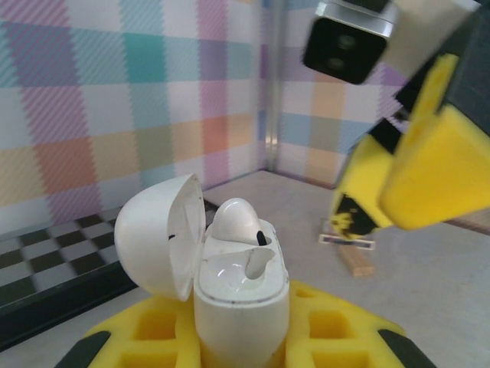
Query: Is the width of the seated earbud shorter than 2.6 centimeters? (yes/no)
Result: yes
Query: With the charging case at column 241, row 299 as the reference, is the seated earbud down or up on screen?
Result: up
